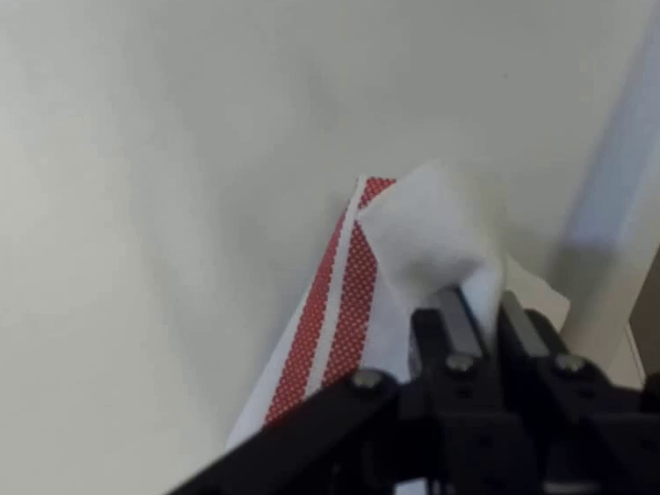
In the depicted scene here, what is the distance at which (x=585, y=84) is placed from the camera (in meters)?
0.215

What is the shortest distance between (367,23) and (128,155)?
9.6 centimetres

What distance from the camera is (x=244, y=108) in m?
0.230

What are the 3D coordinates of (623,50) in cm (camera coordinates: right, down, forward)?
(9.7, -6.5, 21.4)

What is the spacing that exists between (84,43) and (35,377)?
0.401ft

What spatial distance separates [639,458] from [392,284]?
90mm

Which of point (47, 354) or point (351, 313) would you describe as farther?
point (47, 354)

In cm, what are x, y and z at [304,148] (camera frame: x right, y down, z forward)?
(-0.9, -3.5, 22.8)

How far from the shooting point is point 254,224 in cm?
23.1

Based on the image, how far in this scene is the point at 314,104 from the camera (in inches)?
8.93

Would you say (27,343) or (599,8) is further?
(27,343)

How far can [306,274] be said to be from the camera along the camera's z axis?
0.229m

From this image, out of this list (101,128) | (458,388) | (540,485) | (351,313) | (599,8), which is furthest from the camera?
(101,128)

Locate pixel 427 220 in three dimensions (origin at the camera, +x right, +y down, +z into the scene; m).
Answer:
(0.025, -0.007, 0.168)

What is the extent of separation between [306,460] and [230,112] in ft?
0.514

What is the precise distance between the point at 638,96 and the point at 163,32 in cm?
16.3

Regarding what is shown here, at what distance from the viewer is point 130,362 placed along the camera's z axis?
23.8 centimetres

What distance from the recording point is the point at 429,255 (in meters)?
0.169

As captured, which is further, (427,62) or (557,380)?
(427,62)

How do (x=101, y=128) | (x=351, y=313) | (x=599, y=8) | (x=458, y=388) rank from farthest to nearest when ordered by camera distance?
1. (x=101, y=128)
2. (x=599, y=8)
3. (x=351, y=313)
4. (x=458, y=388)

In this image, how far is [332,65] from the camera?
0.226 meters

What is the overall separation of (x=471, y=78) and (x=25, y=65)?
158mm

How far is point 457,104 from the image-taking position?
0.221 meters
